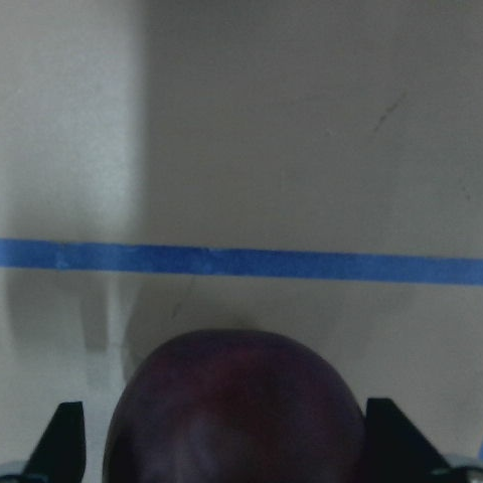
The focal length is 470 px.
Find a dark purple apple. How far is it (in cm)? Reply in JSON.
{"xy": [233, 407], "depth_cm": 12.9}
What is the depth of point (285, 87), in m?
0.131
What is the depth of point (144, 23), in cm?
12.4
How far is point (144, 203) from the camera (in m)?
0.140
